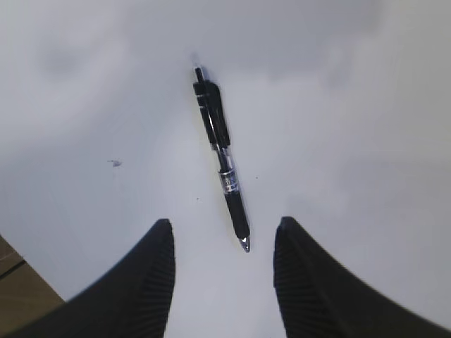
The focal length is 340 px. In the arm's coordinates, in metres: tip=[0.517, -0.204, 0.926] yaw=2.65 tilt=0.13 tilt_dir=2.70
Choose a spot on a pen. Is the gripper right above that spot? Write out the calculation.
Pen: pixel (206, 89)
Spot straight below the gripper: (195, 116)
Gap right in the image ≈ 0.006 m
Gap up in the image ≈ 0.020 m
Image right, in the arm's axes = (cos(yaw), sin(yaw)) = (cos(2.65), sin(2.65)) = (-0.882, 0.472)
Image up, in the arm's axes = (-sin(yaw), cos(yaw)) = (-0.472, -0.882)
Move = gap right × image right + gap up × image up = 0.006 × (-0.882, 0.472) + 0.020 × (-0.472, -0.882) = (-0.015, -0.015) m
Target = tip + move = (0.517, -0.204) + (-0.015, -0.015) = (0.502, -0.219) m
Length of the move = √((-0.015)² + (-0.015)²) = 0.021 m
Lined up (within 0.02 m)? 0.021 ≥ 0.02, so no
